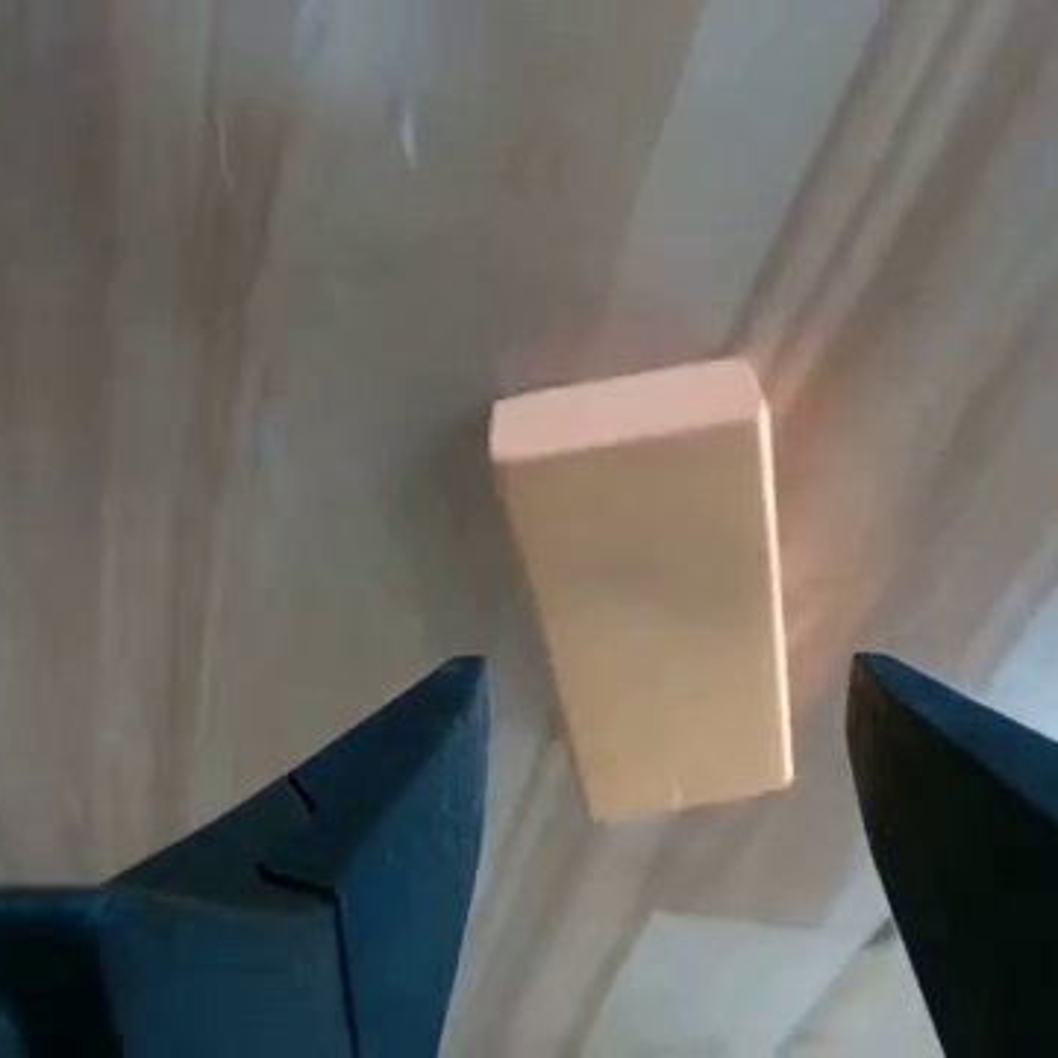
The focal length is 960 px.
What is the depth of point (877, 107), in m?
0.10
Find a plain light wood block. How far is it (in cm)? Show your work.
Pixel: (645, 589)
Edges: (537, 616), (779, 567)
Apparent span = √((779 − 537)² + (616 − 567)²) = 247 px
Physical span ≈ 3.0 cm
Distance from the camera = focal length × physical span ÷ apparent span = 960 × 3.0 ÷ 247 = 11.7 cm
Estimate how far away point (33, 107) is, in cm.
9.3
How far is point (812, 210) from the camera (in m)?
0.11
